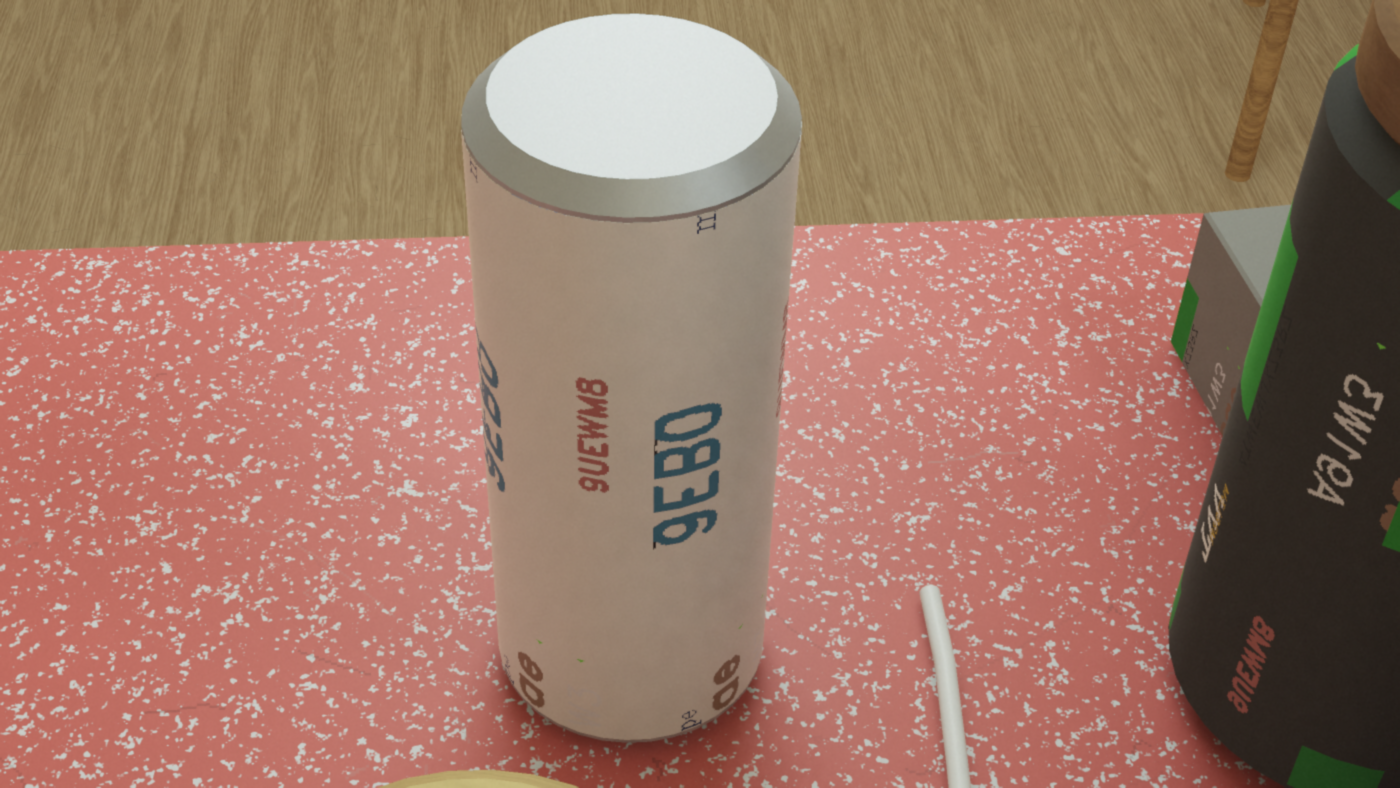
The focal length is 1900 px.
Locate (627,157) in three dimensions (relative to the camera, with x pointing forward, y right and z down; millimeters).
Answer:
(281, -11, -35)

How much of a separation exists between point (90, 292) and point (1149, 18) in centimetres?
205.5

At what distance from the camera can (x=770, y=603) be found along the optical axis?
1.294 ft

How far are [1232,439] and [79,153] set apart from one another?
192.6 cm

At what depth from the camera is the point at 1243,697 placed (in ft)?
1.16

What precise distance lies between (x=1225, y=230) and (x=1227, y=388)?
35mm

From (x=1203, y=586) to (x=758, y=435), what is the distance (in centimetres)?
9.6

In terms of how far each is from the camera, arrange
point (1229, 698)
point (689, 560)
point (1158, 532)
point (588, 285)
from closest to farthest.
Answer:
point (588, 285) → point (689, 560) → point (1229, 698) → point (1158, 532)

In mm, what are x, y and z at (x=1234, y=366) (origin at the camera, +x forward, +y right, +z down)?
(423, 119, -6)

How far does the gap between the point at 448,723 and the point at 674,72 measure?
0.468ft

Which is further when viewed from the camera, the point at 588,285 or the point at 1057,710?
the point at 1057,710

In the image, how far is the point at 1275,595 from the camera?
33.4 cm

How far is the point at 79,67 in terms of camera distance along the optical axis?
2205 millimetres

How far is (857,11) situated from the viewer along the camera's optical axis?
2337 mm

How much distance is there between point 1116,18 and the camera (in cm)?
234.1

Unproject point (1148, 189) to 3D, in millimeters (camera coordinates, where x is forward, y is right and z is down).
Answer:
(2083, 492, -224)

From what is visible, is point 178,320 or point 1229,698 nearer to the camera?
point 1229,698

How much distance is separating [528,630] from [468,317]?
12.6 cm

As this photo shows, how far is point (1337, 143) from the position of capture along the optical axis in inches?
11.41

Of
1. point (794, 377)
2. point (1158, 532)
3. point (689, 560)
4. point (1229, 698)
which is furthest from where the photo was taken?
point (794, 377)

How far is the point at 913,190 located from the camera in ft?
6.79

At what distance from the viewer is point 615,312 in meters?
0.29

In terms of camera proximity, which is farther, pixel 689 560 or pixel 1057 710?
pixel 1057 710
